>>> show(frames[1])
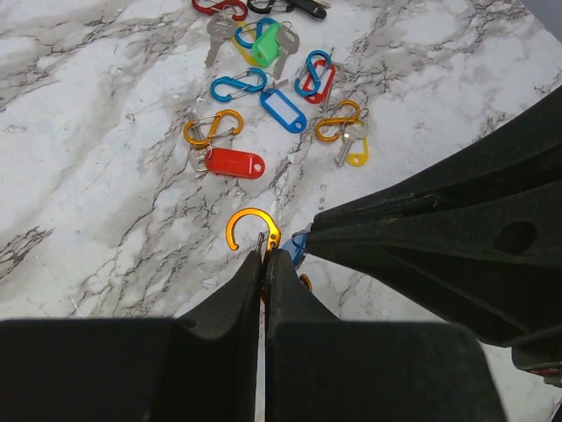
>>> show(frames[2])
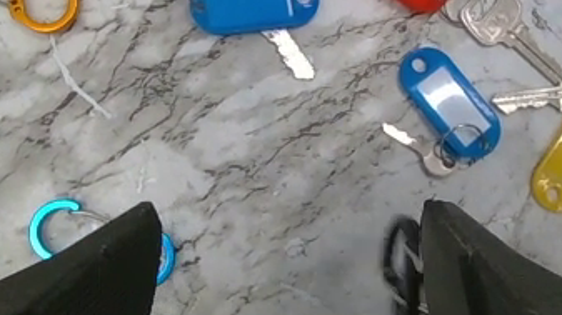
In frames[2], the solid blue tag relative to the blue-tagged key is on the left.
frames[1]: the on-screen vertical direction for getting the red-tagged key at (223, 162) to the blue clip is up
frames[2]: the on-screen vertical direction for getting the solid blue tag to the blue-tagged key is down
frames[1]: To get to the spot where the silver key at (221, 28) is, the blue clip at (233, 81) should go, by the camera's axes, 1.2 centimeters left, 5.3 centimeters up and 1.3 centimeters forward.
